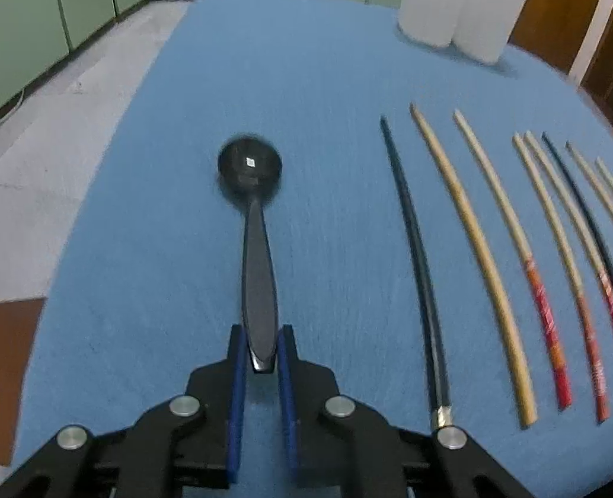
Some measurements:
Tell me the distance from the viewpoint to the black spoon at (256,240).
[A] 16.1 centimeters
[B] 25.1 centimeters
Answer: A
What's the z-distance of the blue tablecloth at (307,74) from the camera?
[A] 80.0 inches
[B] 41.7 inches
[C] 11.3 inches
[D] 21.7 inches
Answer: C
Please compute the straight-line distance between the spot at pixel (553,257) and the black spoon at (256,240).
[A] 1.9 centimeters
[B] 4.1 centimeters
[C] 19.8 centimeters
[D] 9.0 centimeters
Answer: C
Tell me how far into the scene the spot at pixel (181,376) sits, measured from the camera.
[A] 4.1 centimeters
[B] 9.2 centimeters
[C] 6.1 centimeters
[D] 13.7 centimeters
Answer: D
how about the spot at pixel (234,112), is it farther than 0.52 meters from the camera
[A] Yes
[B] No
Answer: B
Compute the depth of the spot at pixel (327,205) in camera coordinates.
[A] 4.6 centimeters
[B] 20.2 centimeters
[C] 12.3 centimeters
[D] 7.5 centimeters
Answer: B
